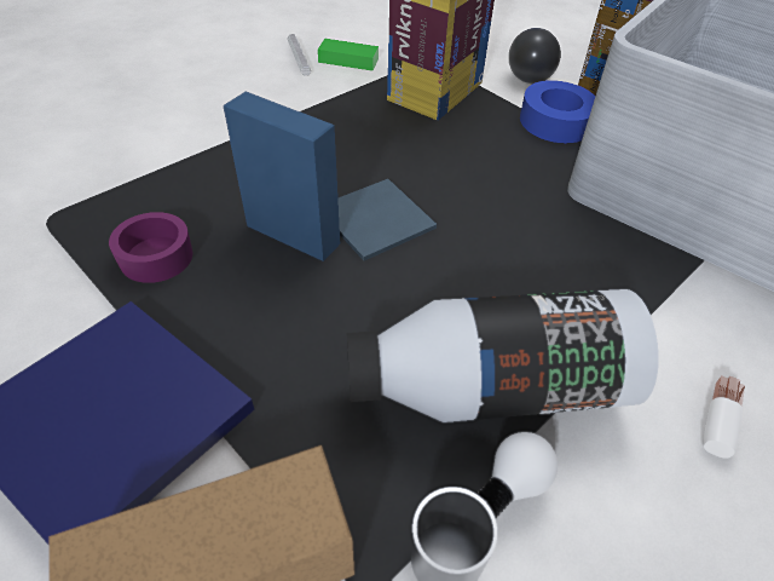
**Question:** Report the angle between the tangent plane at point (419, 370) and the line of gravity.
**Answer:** 38 deg

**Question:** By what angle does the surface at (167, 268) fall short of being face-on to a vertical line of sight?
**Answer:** 87 deg

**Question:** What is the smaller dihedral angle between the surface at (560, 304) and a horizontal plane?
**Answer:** 15 deg

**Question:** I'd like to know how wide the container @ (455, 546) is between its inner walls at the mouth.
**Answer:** 28 millimeters

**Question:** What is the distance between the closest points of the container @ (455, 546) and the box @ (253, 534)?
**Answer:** 21 millimeters

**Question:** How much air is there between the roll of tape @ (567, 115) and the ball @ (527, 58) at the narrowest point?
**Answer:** 19 millimeters

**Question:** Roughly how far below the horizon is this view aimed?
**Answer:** 48 deg

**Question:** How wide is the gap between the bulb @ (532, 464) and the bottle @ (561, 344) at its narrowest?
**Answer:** 8 millimeters

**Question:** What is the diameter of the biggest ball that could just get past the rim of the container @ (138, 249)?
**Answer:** 30 millimeters

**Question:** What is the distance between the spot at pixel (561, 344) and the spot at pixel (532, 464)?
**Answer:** 50 millimeters

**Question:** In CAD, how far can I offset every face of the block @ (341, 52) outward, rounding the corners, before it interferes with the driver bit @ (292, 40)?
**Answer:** 10 millimeters

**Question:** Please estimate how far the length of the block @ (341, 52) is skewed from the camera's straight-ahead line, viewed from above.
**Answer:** 79 deg

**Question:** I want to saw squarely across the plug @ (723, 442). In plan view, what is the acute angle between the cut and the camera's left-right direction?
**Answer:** 28 deg

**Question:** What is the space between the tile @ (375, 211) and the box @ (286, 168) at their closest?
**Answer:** 4 millimeters

